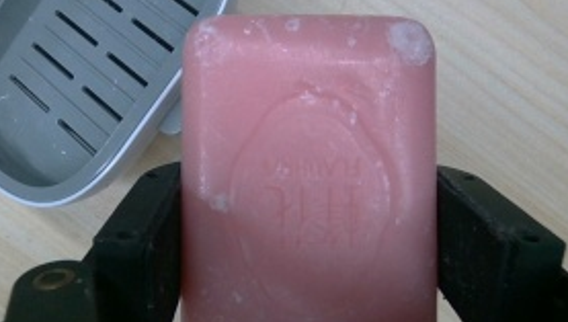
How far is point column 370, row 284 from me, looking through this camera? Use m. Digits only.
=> 0.085
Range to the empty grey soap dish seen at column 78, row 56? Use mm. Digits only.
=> 176
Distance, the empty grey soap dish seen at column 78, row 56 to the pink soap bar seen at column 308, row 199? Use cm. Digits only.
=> 13.6
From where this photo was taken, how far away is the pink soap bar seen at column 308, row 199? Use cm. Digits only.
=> 8.4
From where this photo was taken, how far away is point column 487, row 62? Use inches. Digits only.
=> 8.3
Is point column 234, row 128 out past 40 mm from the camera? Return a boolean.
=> True
